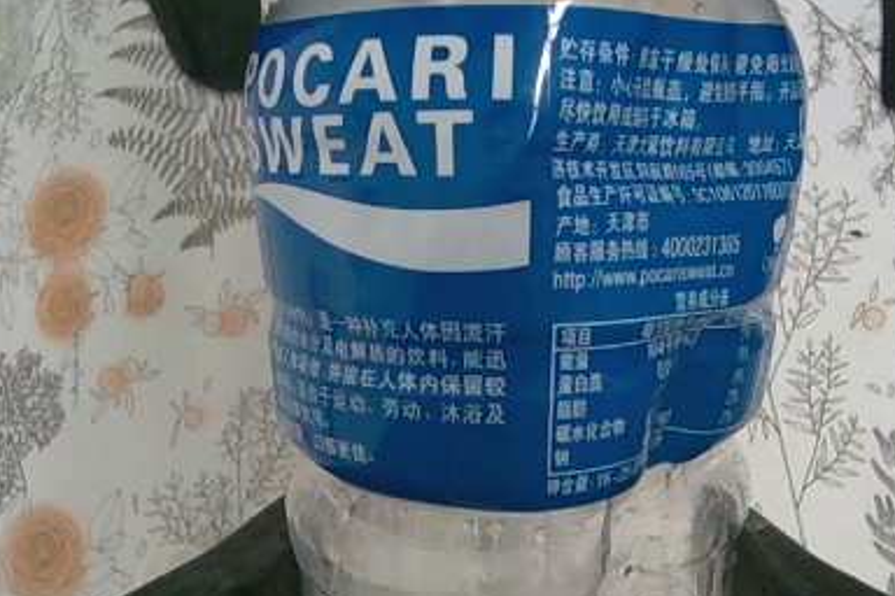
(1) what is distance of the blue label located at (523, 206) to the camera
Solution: The distance from the camera to the blue label located at (523, 206) is 7.8cm.
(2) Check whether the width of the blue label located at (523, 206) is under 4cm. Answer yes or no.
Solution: no
